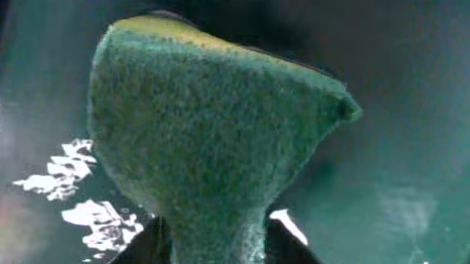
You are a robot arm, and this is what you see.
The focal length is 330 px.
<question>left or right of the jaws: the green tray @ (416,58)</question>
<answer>Right</answer>
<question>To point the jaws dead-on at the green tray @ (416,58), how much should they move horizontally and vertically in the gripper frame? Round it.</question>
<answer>6 centimetres to the right and 5 centimetres up</answer>
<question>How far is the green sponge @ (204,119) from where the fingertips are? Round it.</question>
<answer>4 centimetres</answer>
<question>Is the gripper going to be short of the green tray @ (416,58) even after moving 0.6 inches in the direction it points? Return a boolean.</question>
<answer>True</answer>
